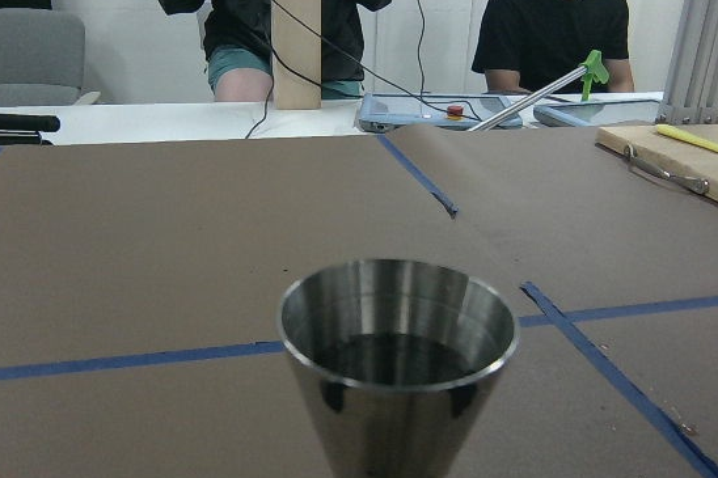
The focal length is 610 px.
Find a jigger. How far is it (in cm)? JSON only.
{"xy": [400, 346], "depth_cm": 14.2}
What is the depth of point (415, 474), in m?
0.120
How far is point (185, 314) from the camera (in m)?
0.339
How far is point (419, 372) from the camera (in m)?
0.140
